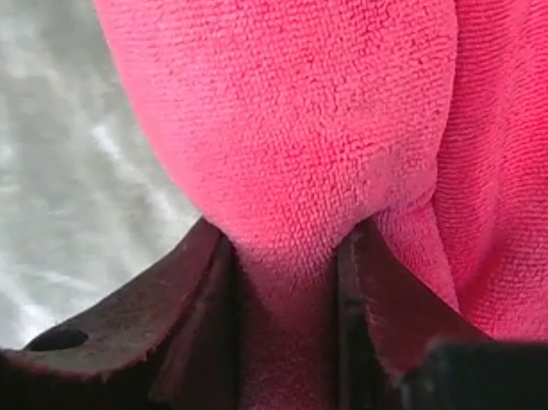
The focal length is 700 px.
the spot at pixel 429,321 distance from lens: 8 centimeters
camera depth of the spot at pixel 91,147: 20 centimeters
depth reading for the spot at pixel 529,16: 13 centimeters
